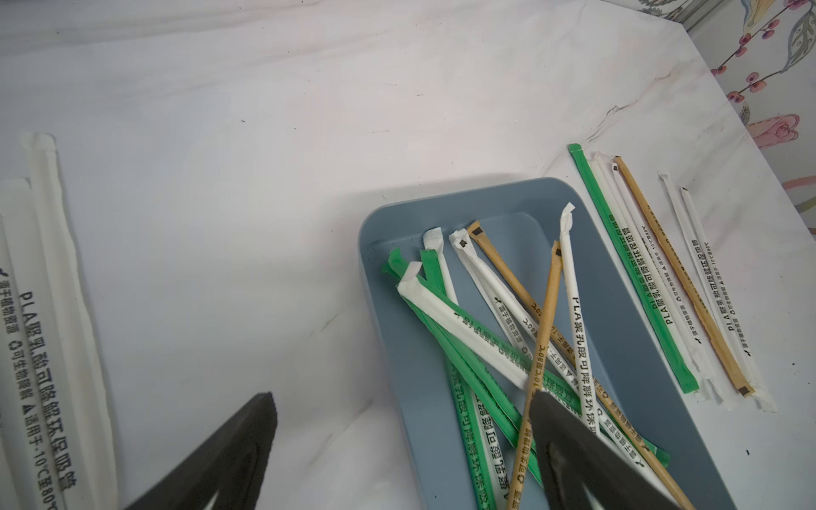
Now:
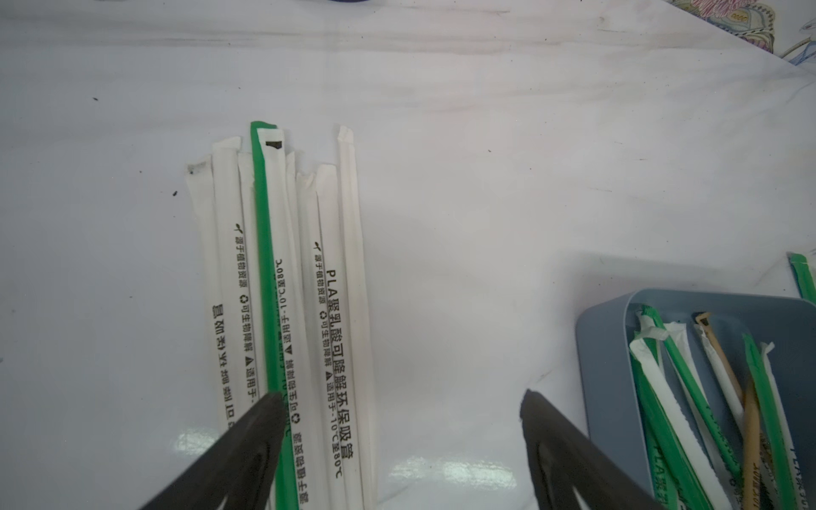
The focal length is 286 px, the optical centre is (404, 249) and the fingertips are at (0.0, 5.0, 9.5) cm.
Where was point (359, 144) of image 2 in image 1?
[65, 148]
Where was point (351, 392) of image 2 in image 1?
[67, 417]
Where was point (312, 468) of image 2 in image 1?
out of view
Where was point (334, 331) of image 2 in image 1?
[36, 357]
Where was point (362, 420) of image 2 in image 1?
[87, 441]
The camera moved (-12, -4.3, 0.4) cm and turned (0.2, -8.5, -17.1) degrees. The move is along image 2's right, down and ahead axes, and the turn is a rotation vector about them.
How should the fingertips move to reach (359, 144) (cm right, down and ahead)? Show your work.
Same point in image 1: (65, 148)
Lens distortion: small
Corrected for the turn = (65, 148) rotated by (-0.2, 8.5, 17.1) degrees = (188, 86)
Disparity in x = 188 - 359 = -171 px
Pixels from centre = 188 - 404 = -216 px
Depth = (focal length * move right - pixels from centre * move ahead) / disparity = (286 * (-12) - (-216) * 0.4) / (-171) = (-3432 - (-86.4)) / (-171) = -3345.6 / (-171) = 19.6 cm
Right of the camera: about -3.1 cm
Down from the camera: about -6.7 cm
From the fingertips = (right, down, depth) - fingertips = (-3.1, -6.7, 19.6) - (0.0, 5.0, 9.5) = (-3.1, -11.7, 10.1) cm
Would closing now pinch that exact spot? no
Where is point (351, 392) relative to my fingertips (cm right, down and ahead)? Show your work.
Same point in image 1: (67, 417)
Lens distortion: small
Corrected for the turn = (67, 417) rotated by (-0.2, 8.5, 17.1) degrees = (126, 308)
Disparity in x = 126 - 351 = -225 px
Pixels from centre = 126 - 404 = -278 px
Depth = (focal length * move right - pixels from centre * move ahead) / disparity = (286 * (-12) - (-278) * 0.4) / (-225) = (-3432 - (-111.2)) / (-225) = -3320.8 / (-225) = 14.8 cm
Right of the camera: about -2.8 cm
Down from the camera: about 6.9 cm
From the fingertips = (right, down, depth) - fingertips = (-2.8, 6.9, 14.8) - (0.0, 5.0, 9.5) = (-2.8, 1.9, 5.3) cm
Would closing now pinch that exact spot? no
